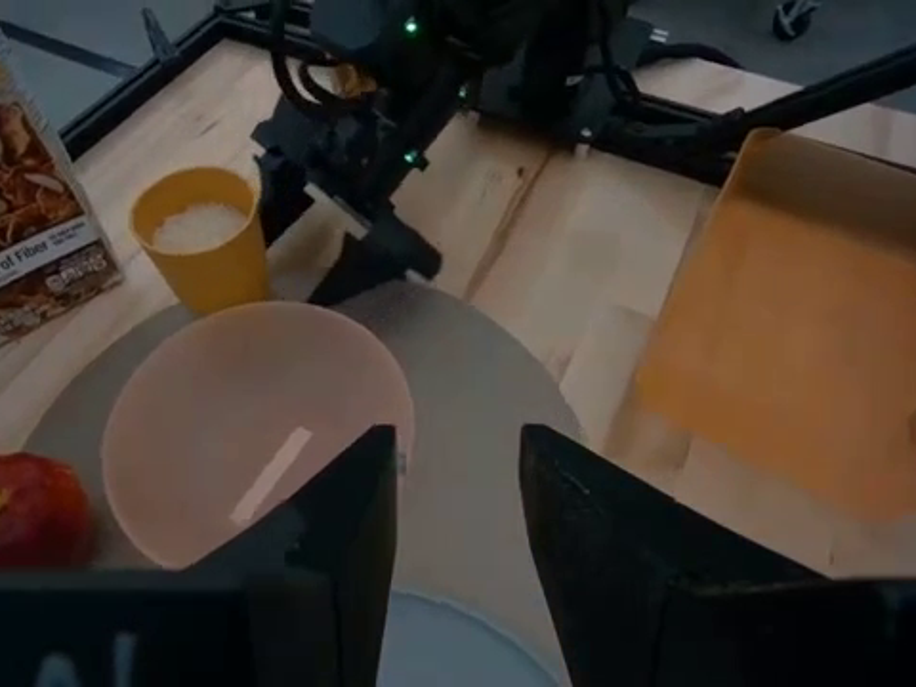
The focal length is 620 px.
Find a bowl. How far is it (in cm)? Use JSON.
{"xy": [264, 388], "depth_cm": 41.1}
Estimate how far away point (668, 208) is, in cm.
52.9
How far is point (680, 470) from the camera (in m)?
0.401
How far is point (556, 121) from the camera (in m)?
0.562
